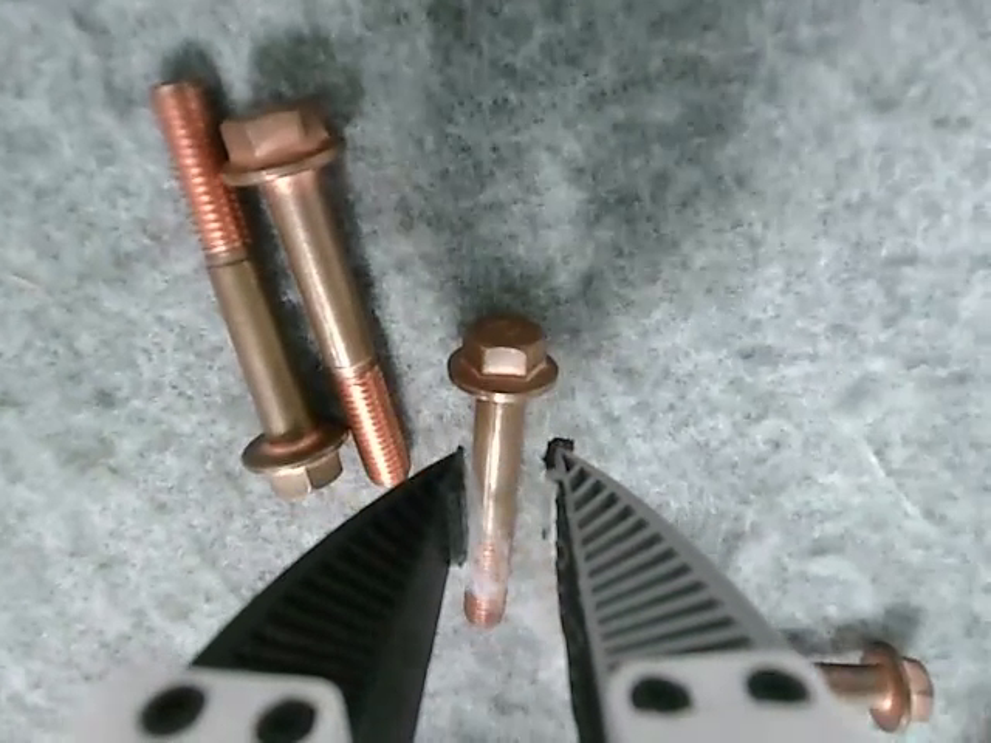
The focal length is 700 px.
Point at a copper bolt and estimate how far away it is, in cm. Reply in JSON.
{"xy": [294, 452], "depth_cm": 13.3}
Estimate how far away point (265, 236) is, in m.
0.126
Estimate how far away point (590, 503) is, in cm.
11.2
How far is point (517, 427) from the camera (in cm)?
13.1
